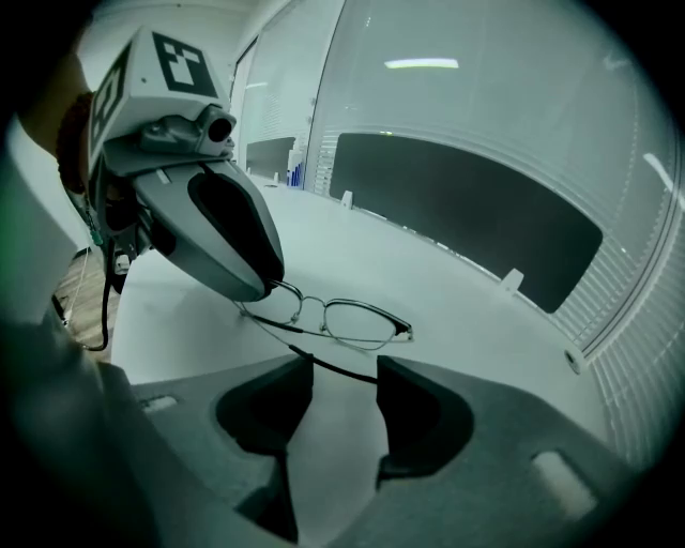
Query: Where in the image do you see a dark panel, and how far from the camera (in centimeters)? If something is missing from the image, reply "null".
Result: column 471, row 215, 31.0 centimeters
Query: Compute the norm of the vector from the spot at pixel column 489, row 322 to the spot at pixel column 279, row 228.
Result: 42.1 centimeters
